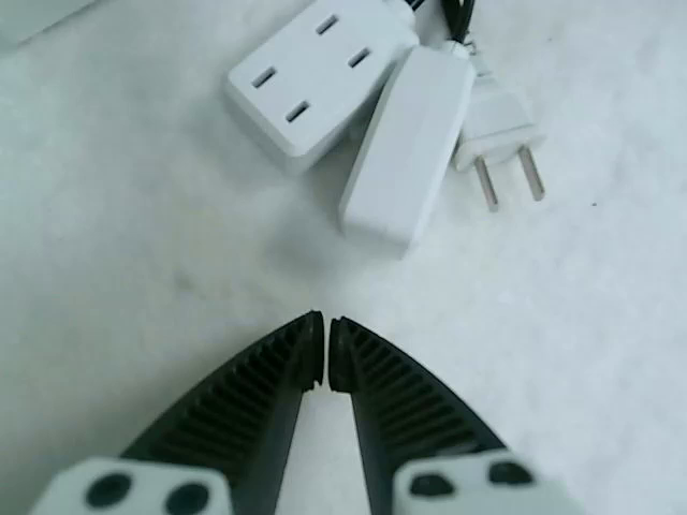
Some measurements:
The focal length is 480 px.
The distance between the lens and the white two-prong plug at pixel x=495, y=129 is 5 inches.
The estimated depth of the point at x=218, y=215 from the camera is 5 inches.
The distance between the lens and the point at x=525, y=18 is 6 inches.
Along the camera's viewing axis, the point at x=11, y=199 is 5 inches out.
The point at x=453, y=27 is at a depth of 5 inches.
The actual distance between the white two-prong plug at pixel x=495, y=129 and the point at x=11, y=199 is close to 5 inches.
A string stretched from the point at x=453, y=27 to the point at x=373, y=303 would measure 3 inches.
